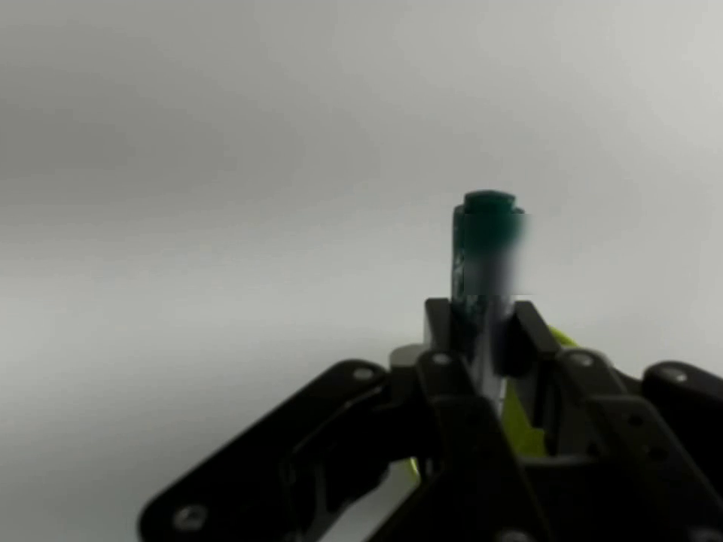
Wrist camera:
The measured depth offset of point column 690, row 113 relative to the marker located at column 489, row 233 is 7.5 inches.
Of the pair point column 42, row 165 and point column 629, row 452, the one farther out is point column 42, row 165.
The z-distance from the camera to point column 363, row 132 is 13.0 inches.
